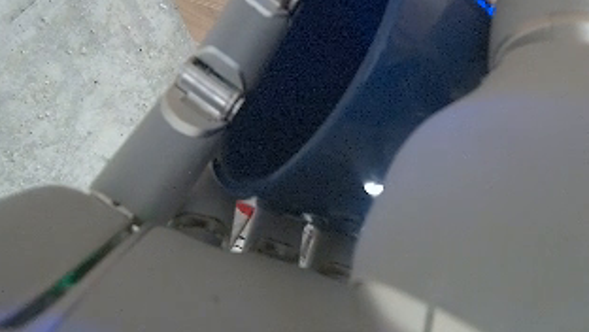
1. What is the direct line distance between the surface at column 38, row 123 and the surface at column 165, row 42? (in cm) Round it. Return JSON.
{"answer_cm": 18}
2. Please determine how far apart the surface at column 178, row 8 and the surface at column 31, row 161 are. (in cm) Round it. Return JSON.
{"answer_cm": 24}
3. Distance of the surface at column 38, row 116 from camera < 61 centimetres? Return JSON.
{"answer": true}
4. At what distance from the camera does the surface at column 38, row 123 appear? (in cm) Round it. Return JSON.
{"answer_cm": 49}
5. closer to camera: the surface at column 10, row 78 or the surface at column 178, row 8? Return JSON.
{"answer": "surface at column 10, row 78"}
